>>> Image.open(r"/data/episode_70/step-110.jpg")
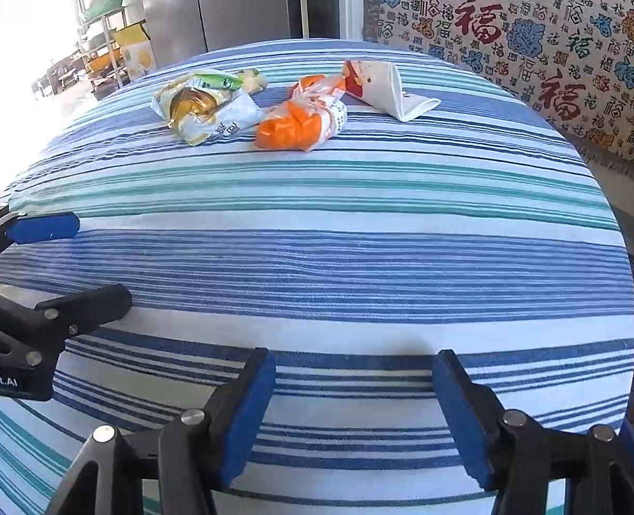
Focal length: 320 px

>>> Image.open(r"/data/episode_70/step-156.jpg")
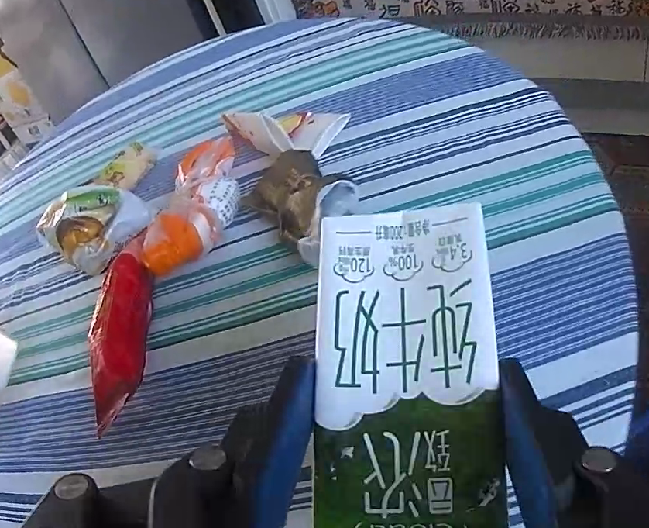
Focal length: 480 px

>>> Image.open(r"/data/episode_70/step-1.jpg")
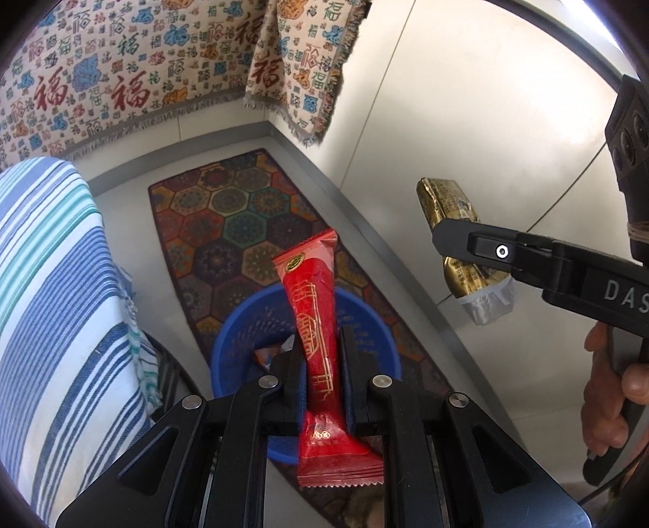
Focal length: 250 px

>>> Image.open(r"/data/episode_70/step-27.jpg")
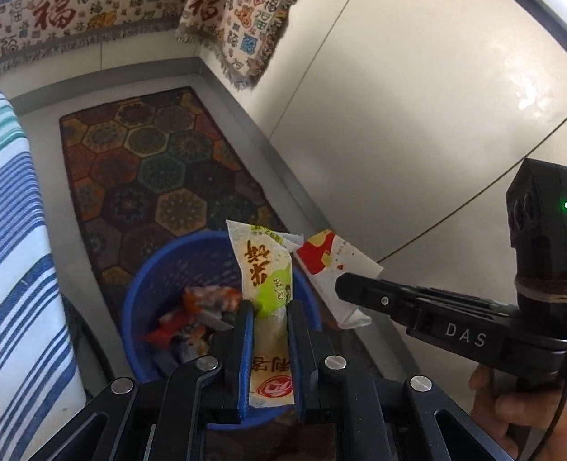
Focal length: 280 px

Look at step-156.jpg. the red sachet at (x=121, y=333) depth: 23.7 cm
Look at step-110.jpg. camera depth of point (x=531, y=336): 12.0 cm
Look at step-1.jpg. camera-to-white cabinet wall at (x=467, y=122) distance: 32.7 cm
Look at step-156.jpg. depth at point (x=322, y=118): 33.2 cm
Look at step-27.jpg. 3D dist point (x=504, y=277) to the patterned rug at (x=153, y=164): 81.0 cm
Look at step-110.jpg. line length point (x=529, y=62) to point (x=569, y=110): 15.7 cm
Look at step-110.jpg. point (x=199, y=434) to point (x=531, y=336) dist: 13.7 cm
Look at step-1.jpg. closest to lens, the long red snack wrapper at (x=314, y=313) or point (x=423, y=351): the long red snack wrapper at (x=314, y=313)
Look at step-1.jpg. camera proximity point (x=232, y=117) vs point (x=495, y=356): point (x=495, y=356)
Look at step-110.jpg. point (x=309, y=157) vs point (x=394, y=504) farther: point (x=309, y=157)
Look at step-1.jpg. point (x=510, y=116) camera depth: 25.8 cm
